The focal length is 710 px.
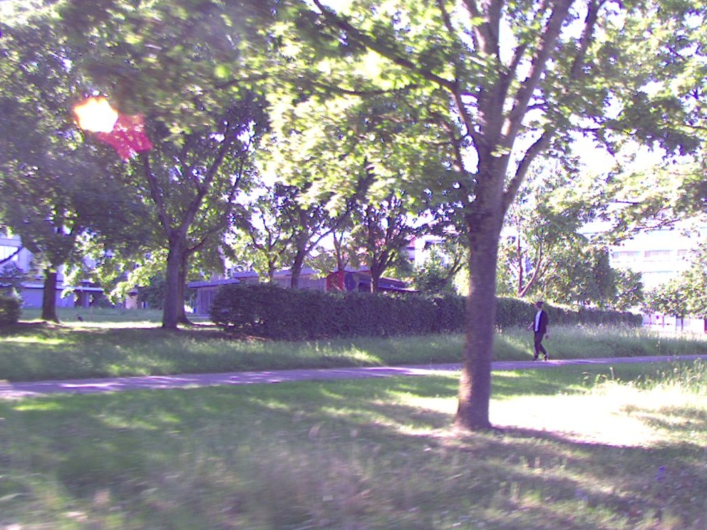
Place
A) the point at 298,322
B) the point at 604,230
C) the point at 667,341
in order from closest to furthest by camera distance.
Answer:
the point at 604,230, the point at 298,322, the point at 667,341

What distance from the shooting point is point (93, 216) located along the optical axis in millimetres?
18446

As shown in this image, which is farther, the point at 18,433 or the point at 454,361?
the point at 454,361

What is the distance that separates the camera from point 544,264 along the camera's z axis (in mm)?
53229

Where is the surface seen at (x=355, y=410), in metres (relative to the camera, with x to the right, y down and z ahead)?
(0.02, 1.82, 9.08)

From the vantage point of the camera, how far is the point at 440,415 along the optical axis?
8.56m

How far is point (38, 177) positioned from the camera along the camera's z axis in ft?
57.9

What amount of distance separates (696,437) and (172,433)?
566cm

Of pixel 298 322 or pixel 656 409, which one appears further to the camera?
pixel 298 322

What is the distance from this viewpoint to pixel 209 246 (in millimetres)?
36741

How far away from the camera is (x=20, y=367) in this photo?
12.5 m

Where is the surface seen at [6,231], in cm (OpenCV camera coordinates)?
(-745, -66, 1563)

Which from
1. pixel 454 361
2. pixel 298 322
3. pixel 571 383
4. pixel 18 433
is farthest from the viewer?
pixel 298 322

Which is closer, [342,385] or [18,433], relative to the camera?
[18,433]

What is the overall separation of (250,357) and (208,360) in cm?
111

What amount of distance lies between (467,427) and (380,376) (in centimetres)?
549

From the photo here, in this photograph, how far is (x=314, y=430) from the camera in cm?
783

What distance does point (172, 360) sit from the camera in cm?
1457

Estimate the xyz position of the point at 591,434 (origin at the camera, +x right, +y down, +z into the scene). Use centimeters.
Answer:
(270, 185, 780)

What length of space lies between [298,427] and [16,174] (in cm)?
1346

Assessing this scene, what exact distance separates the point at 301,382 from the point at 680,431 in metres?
5.96

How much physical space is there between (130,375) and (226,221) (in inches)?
809

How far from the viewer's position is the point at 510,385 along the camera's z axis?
1276 cm
